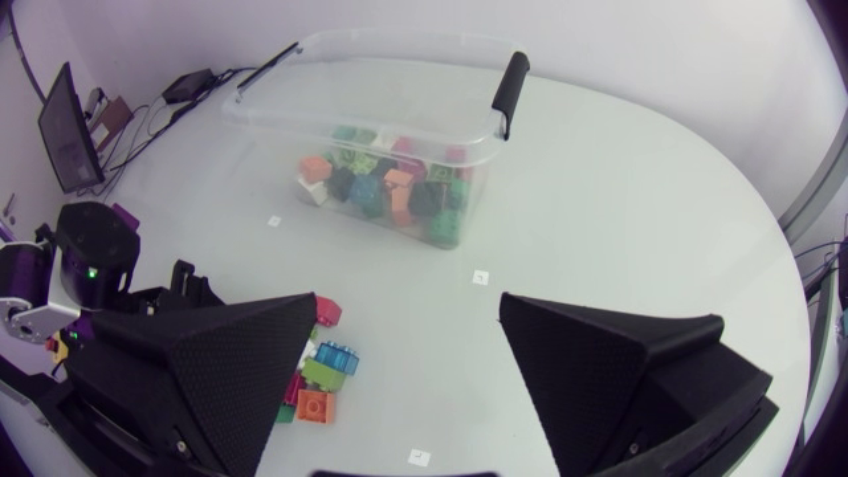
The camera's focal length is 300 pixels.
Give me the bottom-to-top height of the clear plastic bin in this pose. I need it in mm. around 181 mm
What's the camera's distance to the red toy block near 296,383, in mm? around 246 mm
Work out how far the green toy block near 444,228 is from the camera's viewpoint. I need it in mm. around 296 mm
